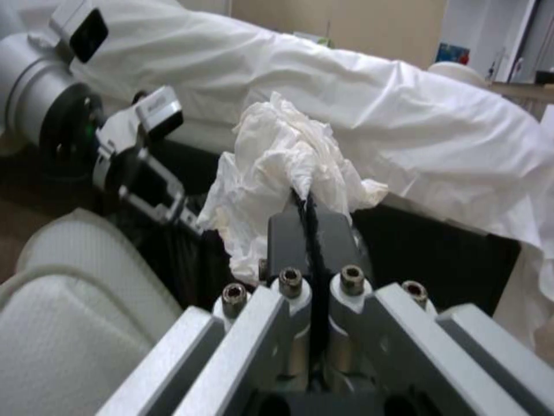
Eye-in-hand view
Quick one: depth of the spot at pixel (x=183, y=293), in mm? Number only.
311

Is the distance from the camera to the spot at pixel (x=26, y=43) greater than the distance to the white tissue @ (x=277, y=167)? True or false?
True.

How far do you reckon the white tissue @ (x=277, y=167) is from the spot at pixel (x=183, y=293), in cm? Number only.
21.7

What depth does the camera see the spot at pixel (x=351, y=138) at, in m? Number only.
0.566

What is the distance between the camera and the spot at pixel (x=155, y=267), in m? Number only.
0.306

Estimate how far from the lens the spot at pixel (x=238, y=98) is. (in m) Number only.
0.601

